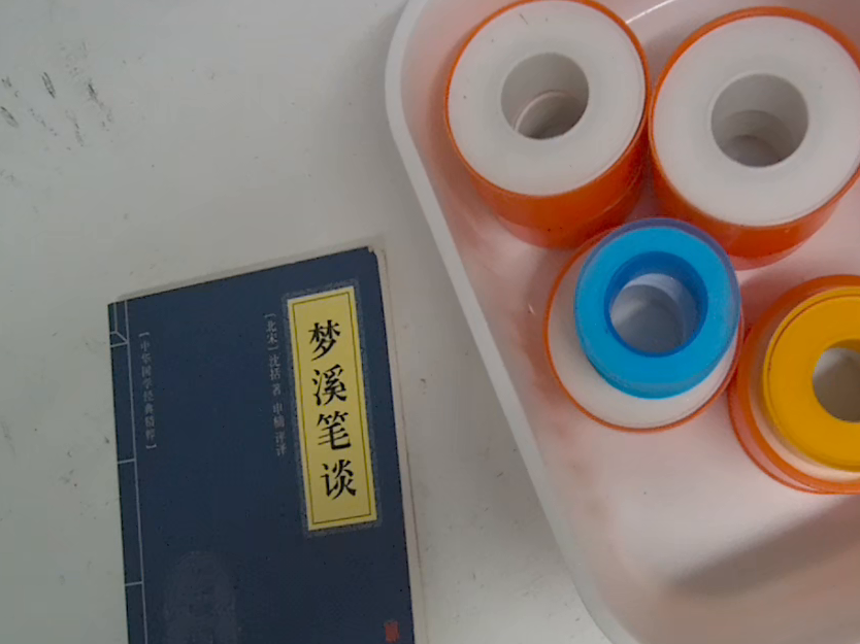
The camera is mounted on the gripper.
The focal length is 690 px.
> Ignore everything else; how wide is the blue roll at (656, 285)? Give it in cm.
I'd put it at 5.4 cm.
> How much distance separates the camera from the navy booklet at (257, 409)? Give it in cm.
29.0 cm, roughly.
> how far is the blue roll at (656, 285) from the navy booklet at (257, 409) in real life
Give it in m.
Best guess: 0.170 m.
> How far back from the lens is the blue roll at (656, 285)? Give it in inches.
Somewhere near 9.6 in.
